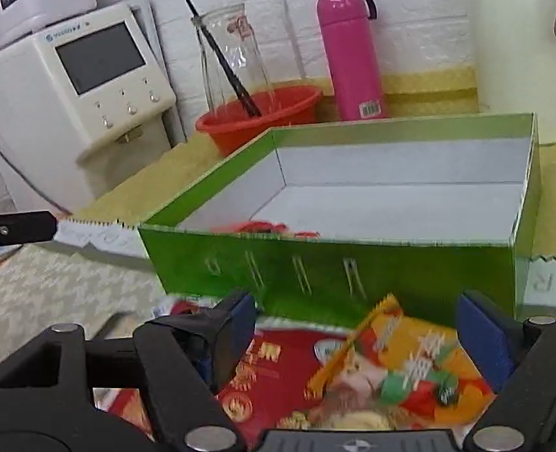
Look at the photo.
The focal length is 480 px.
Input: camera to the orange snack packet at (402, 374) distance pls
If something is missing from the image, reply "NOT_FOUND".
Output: Its depth is about 24 cm.
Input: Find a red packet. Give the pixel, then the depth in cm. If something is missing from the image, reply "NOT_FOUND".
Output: (261, 374), 25 cm
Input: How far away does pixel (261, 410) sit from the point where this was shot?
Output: I'd estimate 24 cm.
